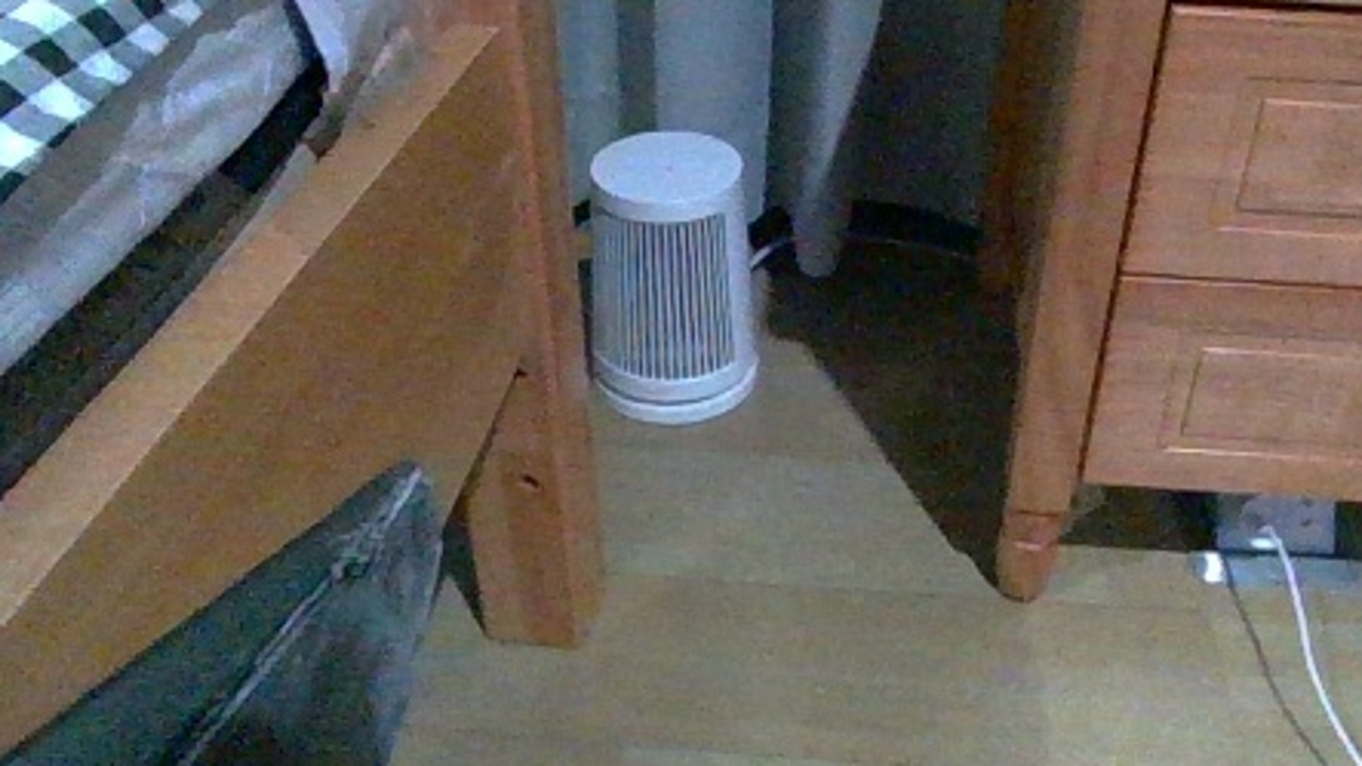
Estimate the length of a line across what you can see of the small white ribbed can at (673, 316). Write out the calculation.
True size ~ 22.0 cm
Opposite edges: (670, 130), (676, 422)
Apparent size = sqrt((676 - 670)**2 + (422 - 130)**2) = 292 px
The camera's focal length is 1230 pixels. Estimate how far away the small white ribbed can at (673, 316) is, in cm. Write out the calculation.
Depth = focal length * true size / apparent size = 1230 * 22.0 / 292 = 92.7 cm
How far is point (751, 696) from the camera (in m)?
0.729
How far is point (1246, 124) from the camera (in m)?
0.577
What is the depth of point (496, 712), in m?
0.715
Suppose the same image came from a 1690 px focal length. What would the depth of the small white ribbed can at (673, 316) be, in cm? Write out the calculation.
Depth = focal length * true size / apparent size = 1690 * 22.0 / 292 = 127.3 cm
